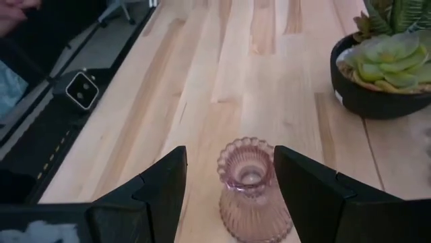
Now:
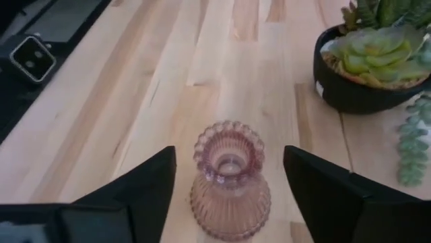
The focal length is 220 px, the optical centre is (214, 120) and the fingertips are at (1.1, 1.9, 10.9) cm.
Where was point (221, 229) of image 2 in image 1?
[248, 236]
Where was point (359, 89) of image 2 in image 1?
[376, 96]
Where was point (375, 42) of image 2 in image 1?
[389, 49]
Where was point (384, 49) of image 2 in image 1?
[398, 55]
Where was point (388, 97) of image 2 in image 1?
[410, 101]
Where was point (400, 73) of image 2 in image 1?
[417, 78]
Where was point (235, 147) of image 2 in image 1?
[254, 159]
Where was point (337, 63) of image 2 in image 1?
[352, 72]
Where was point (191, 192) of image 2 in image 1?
[220, 201]
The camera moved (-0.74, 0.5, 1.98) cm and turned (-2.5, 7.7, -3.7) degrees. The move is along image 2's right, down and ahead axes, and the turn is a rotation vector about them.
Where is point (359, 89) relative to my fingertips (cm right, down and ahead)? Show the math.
In image 1: (376, 96)
Lens distortion: small
Corrected for the turn = (376, 96) rotated by (2.5, -7.7, 3.7) degrees = (336, 97)
Disparity in x = 336 - 359 = -23 px
Pixels from centre = 336 - 214 = 122 px
Depth = (focal length * move right - pixels from centre * move ahead) / disparity = (220 * (-0.74) - 122 * 1.98) / (-23) = (-162.8 - 241.56) / (-23) = -404.36 / (-23) = 17.6 cm
Right of the camera = (x - centre x) * depth / focal length = (359 - 214) * 17.6 / 220 = 11.6 cm
Down from the camera = (y - centre y) * depth / focal length = (89 - 120) * 17.6 / 220 = -2.5 cm
Offset = (right, down, depth) - fingertips = (11.6, -2.5, 17.6) - (1.1, 1.9, 10.9) = (10.5, -4.4, 6.7) cm
Is that point where the fingertips would close? no
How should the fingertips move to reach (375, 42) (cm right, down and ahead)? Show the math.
In image 1: (389, 49)
Lens distortion: small
Corrected for the turn = (389, 49) rotated by (2.5, -7.7, 3.7) degrees = (351, 55)
Disparity in x = 351 - 375 = -24 px
Pixels from centre = 351 - 214 = 137 px
Depth = (focal length * move right - pixels from centre * move ahead) / disparity = (220 * (-0.74) - 137 * 1.98) / (-24) = (-162.8 - 271.26) / (-24) = -434.06 / (-24) = 18.1 cm
Right of the camera: about 13.4 cm
Down from the camera: about -6.5 cm
Offset = (right, down, depth) - fingertips = (13.4, -6.5, 18.1) - (1.1, 1.9, 10.9) = (12.3, -8.4, 7.2) cm
Is that point where the fingertips would close? no
